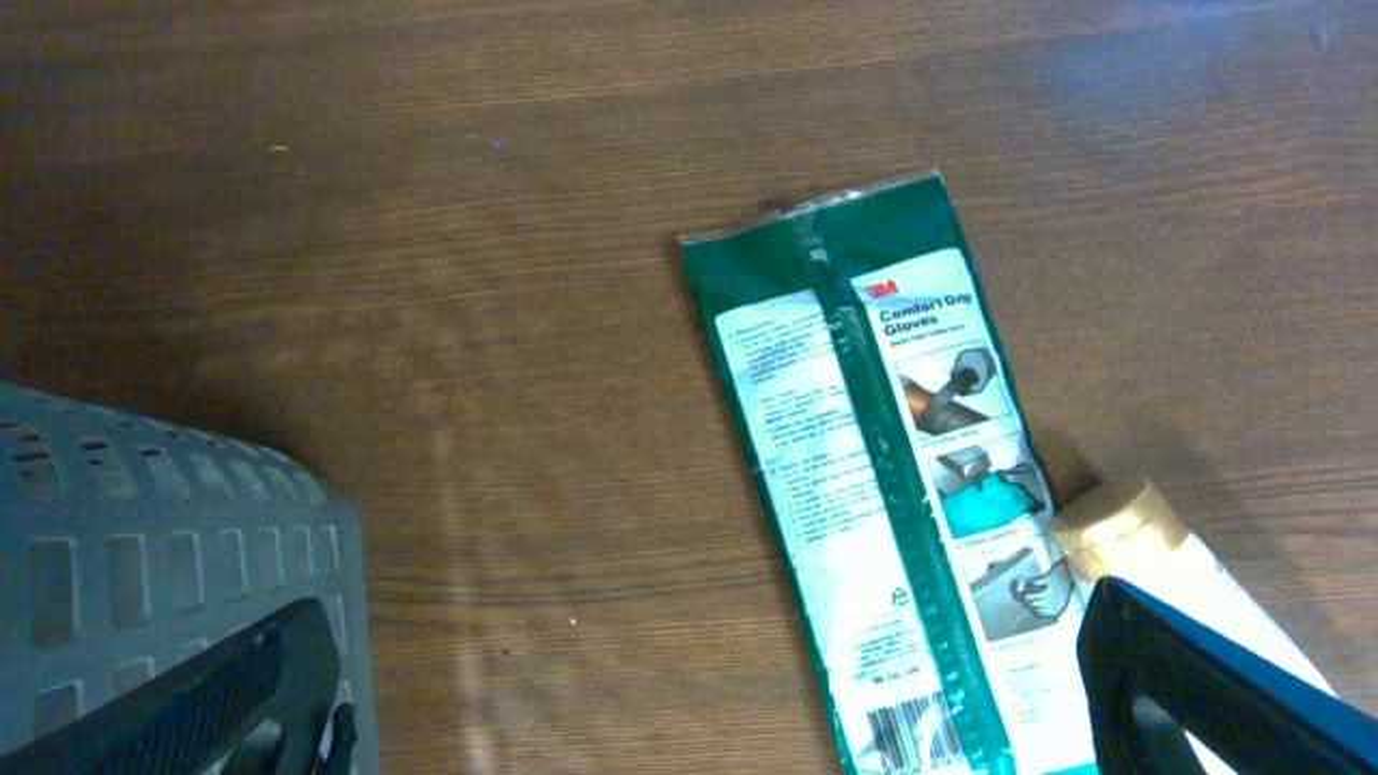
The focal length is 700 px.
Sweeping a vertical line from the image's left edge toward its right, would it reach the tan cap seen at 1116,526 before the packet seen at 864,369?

no

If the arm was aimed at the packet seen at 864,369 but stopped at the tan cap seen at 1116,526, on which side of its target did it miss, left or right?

right

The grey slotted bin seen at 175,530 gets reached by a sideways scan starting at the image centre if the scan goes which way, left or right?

left

